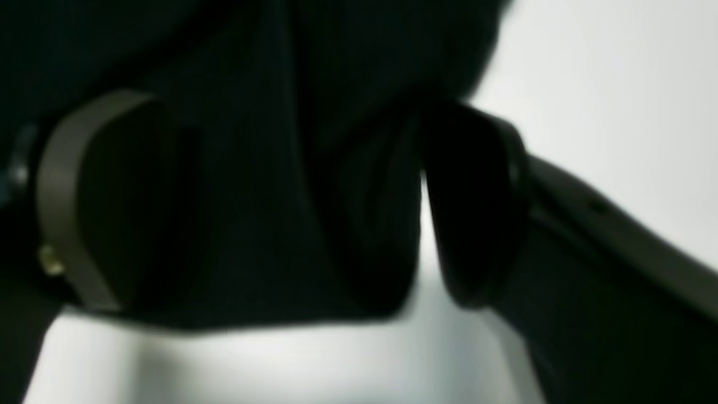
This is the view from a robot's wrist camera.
What's the z-distance of the point at column 367, row 357 from the camera (inches)?
approx. 5.8 in
Give the depth of the point at column 682, row 216 relative to the camera. [inches]
approx. 6.0 in
Less than 10 in between the lens and the point at column 425, row 340? Reply YES or NO.
YES
Estimate how far the point at column 602, row 84 lies from the point at column 633, row 50 in the physical scene. [inches]
approx. 0.5 in
Estimate the camera's range to the point at column 602, row 84. [inches]
approx. 6.1 in
At what distance from the camera does the point at column 633, row 50 appear (inches)?
approx. 6.2 in
How far is the point at column 674, row 37 from me, looking through this camera (inches)?
approx. 6.1 in
